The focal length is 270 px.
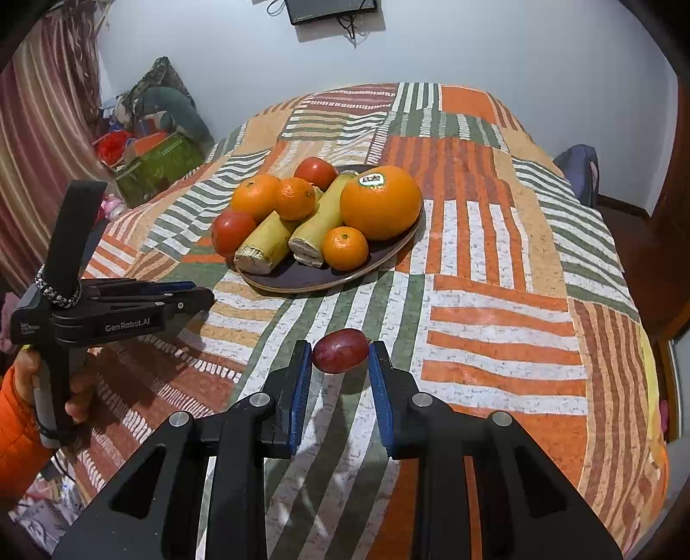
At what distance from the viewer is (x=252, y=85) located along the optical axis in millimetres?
1074

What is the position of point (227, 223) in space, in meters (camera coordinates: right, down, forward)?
(-0.099, -0.057, 0.224)

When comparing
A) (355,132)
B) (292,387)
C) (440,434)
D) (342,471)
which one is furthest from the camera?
(355,132)

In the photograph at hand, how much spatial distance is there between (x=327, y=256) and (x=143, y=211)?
1.223ft

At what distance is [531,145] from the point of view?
33.3cm

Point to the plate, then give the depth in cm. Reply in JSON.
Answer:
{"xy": [302, 280], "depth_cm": 21.7}

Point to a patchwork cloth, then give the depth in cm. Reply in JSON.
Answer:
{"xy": [496, 267], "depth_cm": 18.1}

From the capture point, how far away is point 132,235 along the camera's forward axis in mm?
336

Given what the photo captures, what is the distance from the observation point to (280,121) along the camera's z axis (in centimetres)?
47.1

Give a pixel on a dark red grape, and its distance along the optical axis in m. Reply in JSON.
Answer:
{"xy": [341, 350], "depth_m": 0.117}

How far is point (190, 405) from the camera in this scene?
0.485ft

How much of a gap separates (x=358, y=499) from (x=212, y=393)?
11.4 cm

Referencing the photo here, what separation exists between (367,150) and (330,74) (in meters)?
1.042

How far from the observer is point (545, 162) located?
1.003ft

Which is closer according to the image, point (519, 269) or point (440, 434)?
point (440, 434)

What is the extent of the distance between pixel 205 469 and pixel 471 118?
557 mm

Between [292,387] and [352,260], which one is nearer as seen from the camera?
[292,387]

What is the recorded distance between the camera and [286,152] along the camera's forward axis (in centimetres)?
42.2

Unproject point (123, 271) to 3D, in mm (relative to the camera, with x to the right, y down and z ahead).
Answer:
(-333, -22, 316)

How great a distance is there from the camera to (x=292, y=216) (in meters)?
0.214
